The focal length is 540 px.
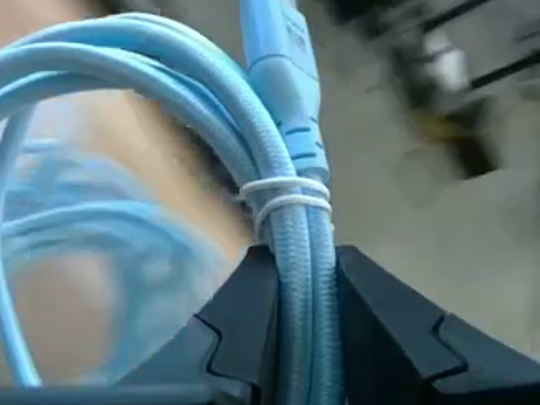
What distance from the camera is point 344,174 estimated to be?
2451mm

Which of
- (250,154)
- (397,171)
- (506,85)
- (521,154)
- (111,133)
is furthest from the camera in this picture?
(521,154)

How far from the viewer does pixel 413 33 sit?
3.38 metres

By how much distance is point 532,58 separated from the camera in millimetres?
3258

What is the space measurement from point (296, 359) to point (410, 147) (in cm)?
305.4

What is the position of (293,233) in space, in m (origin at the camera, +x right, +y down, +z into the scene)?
(0.004, 0.006, 0.097)

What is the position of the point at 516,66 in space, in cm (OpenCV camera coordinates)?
(152.5, -84.0, 334.5)

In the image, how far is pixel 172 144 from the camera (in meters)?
0.38

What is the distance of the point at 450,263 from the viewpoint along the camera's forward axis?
9.648 feet

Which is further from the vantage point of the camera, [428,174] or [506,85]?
[506,85]

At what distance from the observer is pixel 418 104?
330.5cm

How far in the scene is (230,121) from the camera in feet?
0.35

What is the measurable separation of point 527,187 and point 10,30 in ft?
14.86

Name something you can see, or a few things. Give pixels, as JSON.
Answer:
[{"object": "coiled light-blue USB cable", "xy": [68, 172]}]

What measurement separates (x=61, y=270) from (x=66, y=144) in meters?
0.08

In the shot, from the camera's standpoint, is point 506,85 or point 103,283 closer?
point 103,283

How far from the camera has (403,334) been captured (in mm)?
72

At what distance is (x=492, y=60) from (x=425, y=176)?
119.0 cm
